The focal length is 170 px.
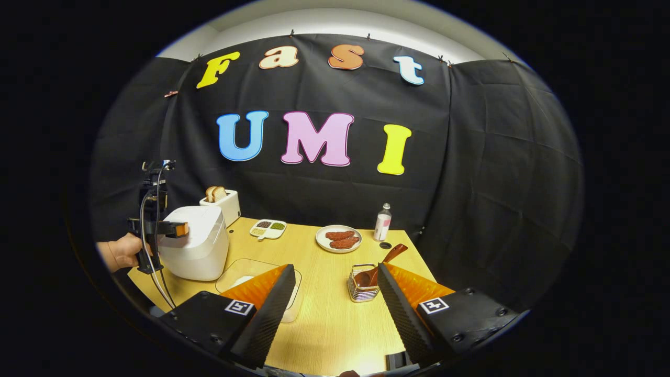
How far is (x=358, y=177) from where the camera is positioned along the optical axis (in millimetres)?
849

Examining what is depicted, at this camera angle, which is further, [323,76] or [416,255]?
[323,76]

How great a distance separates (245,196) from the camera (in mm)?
854

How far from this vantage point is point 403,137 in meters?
0.799

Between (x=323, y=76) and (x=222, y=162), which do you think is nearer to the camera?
(x=323, y=76)

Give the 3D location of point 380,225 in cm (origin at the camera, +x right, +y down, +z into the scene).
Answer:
(18.3, 15.8, 65.7)

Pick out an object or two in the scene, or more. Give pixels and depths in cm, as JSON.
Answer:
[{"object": "light wood-grain counter", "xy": [324, 314], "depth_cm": 31.2}]

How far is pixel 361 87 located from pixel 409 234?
1.026m

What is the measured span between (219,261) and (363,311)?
431 mm

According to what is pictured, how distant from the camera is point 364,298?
35.5 centimetres

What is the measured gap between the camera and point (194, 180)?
743 millimetres

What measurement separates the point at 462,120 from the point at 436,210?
668 millimetres

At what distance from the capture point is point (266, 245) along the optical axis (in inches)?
23.42

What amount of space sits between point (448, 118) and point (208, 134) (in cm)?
146.5

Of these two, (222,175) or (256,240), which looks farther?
(222,175)

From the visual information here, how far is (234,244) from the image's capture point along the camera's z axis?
56.4cm

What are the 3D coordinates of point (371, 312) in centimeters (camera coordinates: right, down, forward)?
(9.2, 35.5, 31.7)

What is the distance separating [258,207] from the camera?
88.1cm
